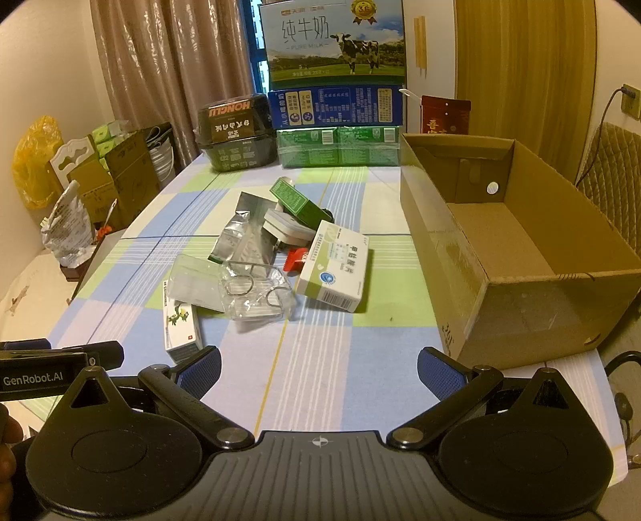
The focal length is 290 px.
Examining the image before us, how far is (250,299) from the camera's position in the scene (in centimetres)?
33.7

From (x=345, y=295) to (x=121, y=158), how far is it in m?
1.282

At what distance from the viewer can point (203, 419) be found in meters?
0.062

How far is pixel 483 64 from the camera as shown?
552mm

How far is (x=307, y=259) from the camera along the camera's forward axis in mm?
347

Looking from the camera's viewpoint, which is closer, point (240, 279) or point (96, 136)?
point (240, 279)

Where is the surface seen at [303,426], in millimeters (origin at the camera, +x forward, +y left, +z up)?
(249, 14, -135)

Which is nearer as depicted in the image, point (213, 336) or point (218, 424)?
point (218, 424)

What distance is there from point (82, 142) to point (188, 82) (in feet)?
2.232

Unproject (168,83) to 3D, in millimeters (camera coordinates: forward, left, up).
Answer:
(1278, 850, 1098)

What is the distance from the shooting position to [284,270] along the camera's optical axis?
1.294 ft

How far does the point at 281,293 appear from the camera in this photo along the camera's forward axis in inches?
13.56

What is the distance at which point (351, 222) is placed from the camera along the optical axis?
47.5cm

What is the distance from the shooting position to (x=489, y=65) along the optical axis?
550mm

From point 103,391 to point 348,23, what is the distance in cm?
62.0

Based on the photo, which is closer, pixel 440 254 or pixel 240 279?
pixel 440 254

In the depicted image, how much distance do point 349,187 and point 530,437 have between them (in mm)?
555

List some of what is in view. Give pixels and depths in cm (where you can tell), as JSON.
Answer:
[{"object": "clear plastic case", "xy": [200, 283]}, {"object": "open cardboard box", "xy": [501, 257], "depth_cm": 37.9}, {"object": "green box", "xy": [299, 202], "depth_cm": 42.1}, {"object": "crumpled clear wrapper", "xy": [257, 293]}, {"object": "white plug", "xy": [287, 229], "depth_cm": 39.7}, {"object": "red packet", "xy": [295, 259], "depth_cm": 39.3}]
